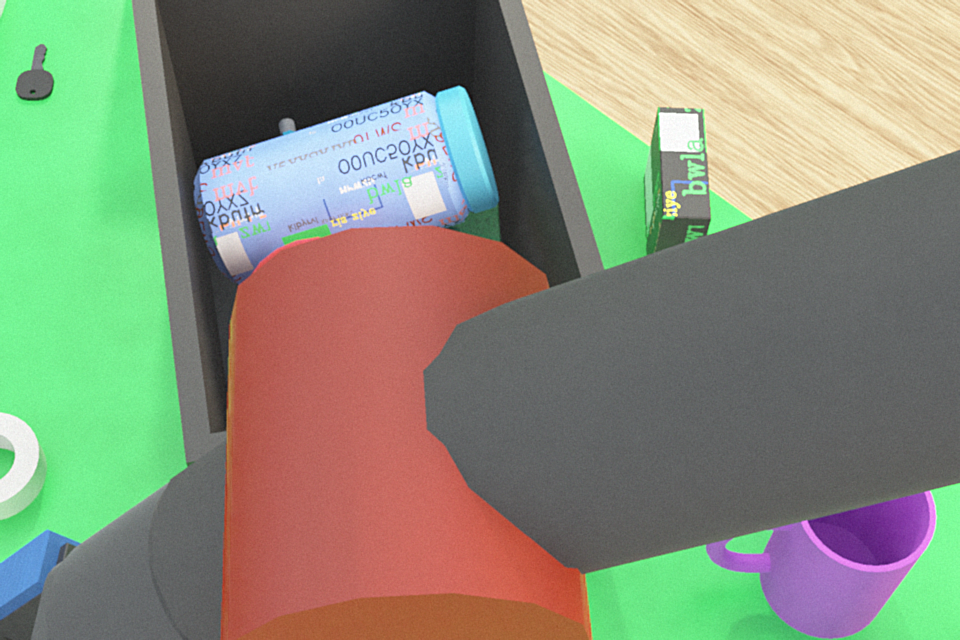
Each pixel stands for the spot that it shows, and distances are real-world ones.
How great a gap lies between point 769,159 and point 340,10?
4.232 ft

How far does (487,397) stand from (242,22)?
1.639 feet

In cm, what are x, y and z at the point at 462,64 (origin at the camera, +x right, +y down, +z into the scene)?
(-1.1, -15.5, 87.2)

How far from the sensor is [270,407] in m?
0.381

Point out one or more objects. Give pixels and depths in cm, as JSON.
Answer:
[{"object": "jar", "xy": [346, 179], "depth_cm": 70.8}, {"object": "box", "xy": [676, 179], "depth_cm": 82.1}]

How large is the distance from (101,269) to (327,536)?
552 mm

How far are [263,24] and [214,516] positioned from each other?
1.510ft

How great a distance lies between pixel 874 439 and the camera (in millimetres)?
323

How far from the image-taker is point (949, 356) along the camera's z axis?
309 millimetres

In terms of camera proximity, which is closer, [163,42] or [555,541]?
[555,541]

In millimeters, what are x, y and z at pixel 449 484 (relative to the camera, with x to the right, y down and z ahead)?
(-8, 41, 357)

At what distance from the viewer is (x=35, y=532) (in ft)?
2.542

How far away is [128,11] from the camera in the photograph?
0.973m

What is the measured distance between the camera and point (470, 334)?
1.234ft

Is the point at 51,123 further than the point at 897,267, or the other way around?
the point at 51,123

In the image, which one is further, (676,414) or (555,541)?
(555,541)

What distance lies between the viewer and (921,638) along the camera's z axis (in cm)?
75.6

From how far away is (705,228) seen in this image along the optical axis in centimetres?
81.6
